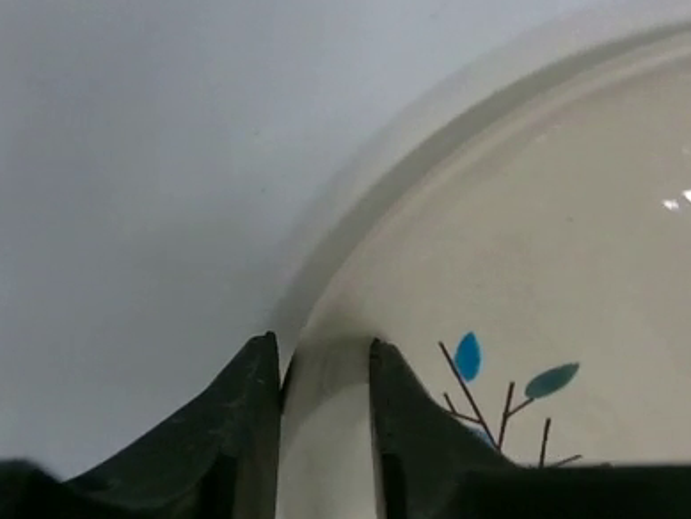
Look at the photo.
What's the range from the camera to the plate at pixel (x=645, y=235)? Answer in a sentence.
The distance between the camera and the plate at pixel (x=645, y=235) comes out to 13.6cm.
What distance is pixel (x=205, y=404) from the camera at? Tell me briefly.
Pixel (x=205, y=404) lies at roughly 10.5cm from the camera.
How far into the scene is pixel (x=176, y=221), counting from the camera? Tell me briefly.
From the lens, pixel (x=176, y=221) is about 13.6cm away.
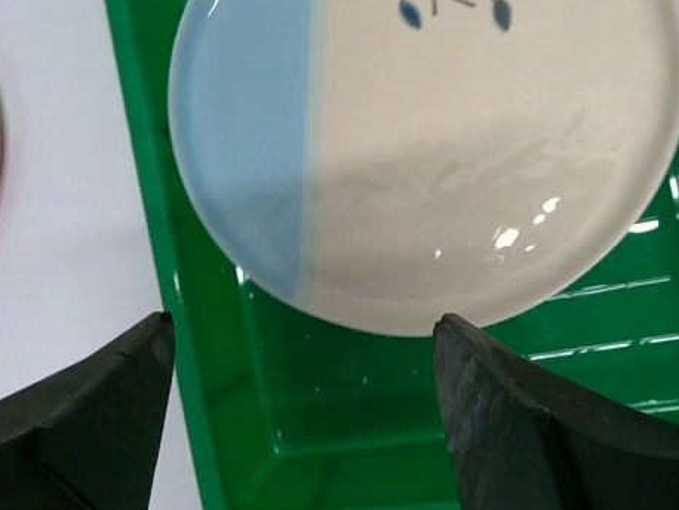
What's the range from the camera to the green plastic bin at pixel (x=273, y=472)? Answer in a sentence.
The distance between the camera and the green plastic bin at pixel (x=273, y=472) comes out to 28.8cm.
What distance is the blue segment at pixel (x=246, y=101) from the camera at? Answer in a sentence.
The blue segment at pixel (x=246, y=101) lies at roughly 25.2cm from the camera.
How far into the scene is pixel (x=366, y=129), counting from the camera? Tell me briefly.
From the lens, pixel (x=366, y=129) is about 23.9cm away.
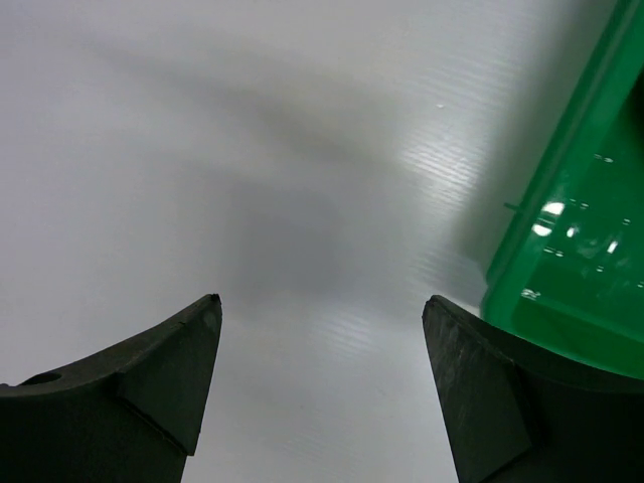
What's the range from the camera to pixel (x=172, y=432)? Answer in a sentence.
The distance between the camera and pixel (x=172, y=432) comes out to 10.1cm.
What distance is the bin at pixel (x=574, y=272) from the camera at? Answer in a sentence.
The bin at pixel (x=574, y=272) lies at roughly 22.9cm from the camera.
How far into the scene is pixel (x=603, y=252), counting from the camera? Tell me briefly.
From the lens, pixel (x=603, y=252) is about 22.5cm away.
